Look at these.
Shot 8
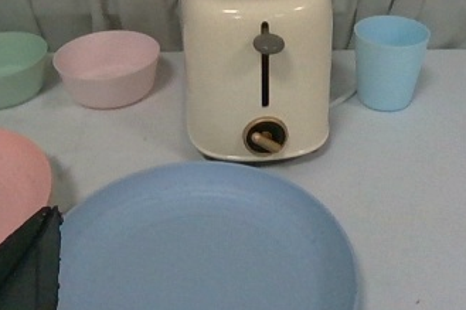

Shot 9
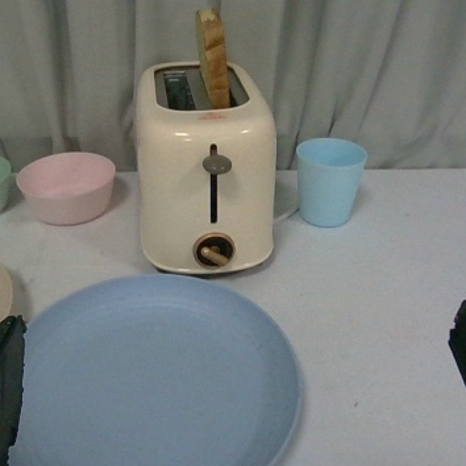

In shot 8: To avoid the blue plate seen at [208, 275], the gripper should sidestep right.
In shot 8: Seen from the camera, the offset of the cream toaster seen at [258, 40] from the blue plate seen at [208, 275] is 3.8cm to the right, 17.3cm up and 3.0cm forward.
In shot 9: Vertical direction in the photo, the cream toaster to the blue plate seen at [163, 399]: down.
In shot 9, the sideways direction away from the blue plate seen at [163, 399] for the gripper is right.
